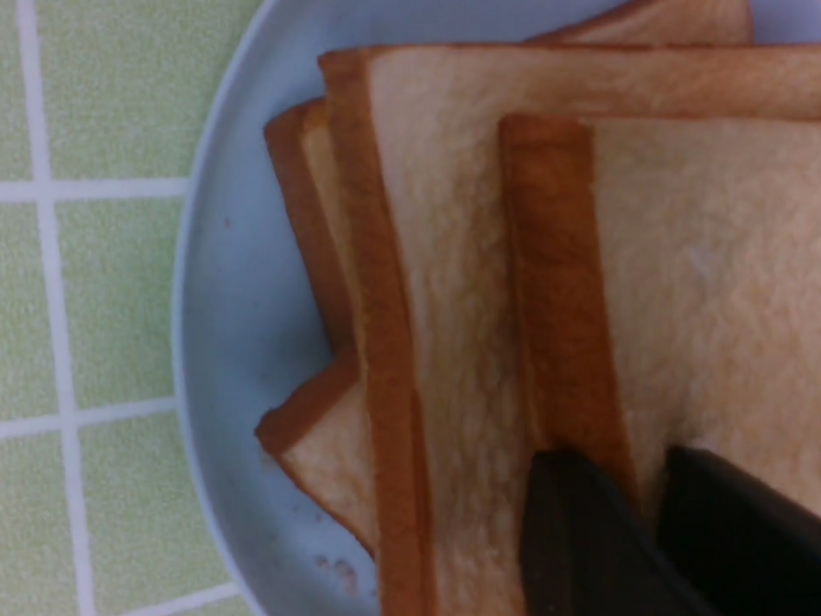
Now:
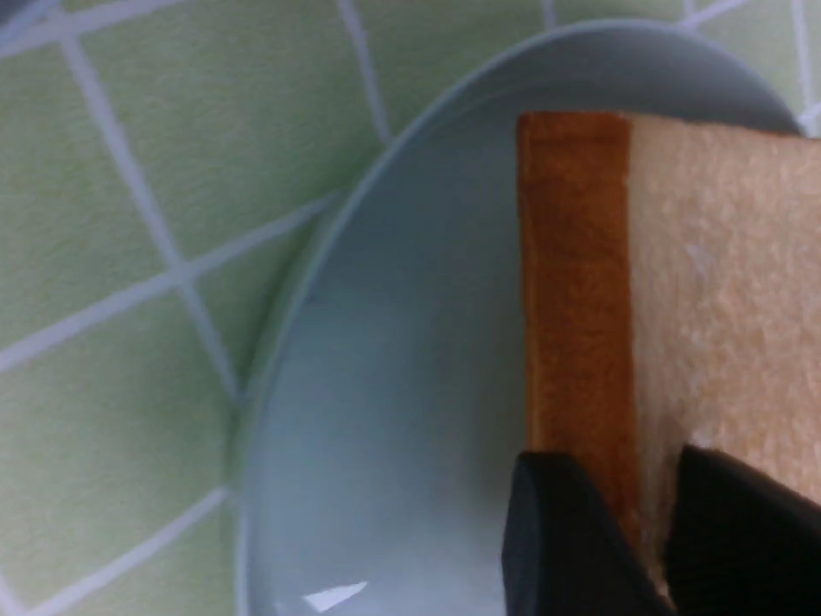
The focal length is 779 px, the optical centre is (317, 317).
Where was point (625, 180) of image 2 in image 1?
moved
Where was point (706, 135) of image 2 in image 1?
moved
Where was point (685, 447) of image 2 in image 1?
on the gripper
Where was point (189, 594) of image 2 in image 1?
out of view
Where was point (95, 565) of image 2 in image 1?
out of view
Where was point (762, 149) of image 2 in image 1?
moved
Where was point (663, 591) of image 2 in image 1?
on the gripper
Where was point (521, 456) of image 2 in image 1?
on the gripper
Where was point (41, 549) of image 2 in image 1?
out of view
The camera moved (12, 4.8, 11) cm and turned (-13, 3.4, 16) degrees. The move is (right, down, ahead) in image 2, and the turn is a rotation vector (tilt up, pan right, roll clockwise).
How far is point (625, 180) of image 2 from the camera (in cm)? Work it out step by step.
Same point in image 1: it moved, so can't triangulate
Depth ≈ 11.0 cm
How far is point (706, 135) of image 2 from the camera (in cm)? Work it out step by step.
Same point in image 1: it moved, so can't triangulate
Depth ≈ 11.5 cm
